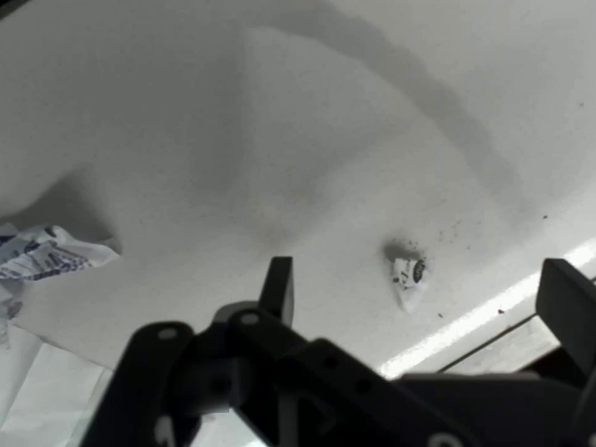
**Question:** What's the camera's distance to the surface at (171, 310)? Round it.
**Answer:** 18 cm.

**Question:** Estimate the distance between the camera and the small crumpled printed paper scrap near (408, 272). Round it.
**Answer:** 18 cm.

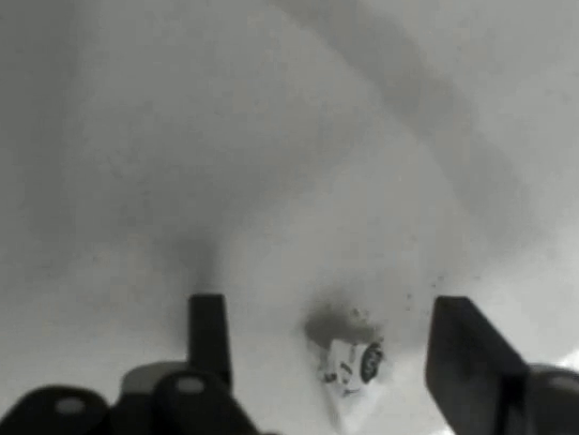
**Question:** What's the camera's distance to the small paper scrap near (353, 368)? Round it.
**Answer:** 18 cm.

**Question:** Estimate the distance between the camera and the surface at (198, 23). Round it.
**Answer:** 17 cm.

